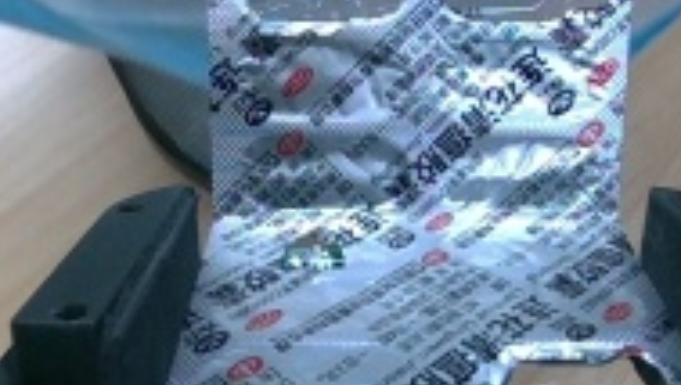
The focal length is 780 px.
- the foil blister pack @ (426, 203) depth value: 13.0 cm
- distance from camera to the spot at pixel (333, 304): 10.7 cm
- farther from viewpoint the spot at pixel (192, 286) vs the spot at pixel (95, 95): the spot at pixel (95, 95)
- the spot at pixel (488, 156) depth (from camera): 12.9 cm
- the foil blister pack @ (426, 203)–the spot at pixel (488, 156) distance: 1.3 cm
